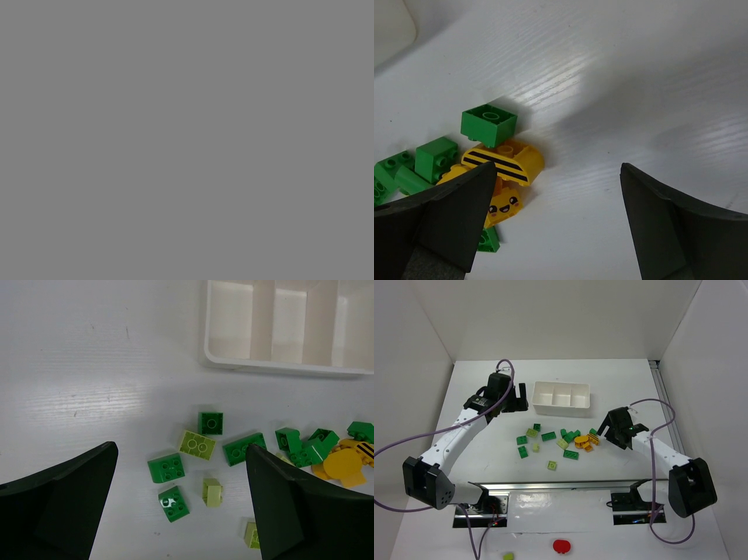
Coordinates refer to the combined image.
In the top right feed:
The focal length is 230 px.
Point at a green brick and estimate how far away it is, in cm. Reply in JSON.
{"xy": [488, 125], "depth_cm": 17.0}
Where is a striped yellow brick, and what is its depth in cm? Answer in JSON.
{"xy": [503, 163], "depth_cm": 17.9}
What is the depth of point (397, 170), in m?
0.232
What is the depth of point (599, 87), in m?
0.168
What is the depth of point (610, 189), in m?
0.195
